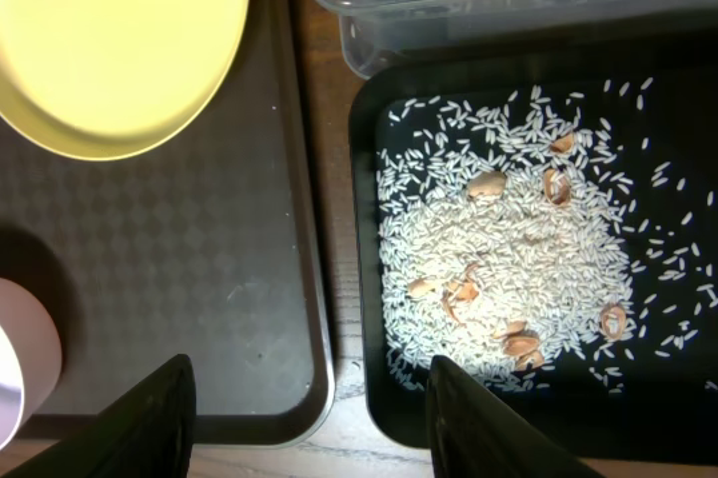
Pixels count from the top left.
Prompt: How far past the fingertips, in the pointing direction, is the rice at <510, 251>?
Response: It's 13.0 cm.

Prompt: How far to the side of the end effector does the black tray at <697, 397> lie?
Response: That's 20.2 cm right.

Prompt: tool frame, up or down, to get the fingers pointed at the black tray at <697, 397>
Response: It's down.

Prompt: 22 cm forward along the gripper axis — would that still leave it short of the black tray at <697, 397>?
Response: No

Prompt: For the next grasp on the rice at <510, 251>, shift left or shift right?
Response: Right, I think.

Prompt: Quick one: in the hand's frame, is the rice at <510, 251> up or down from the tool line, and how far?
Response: You'd move 3.0 cm down.

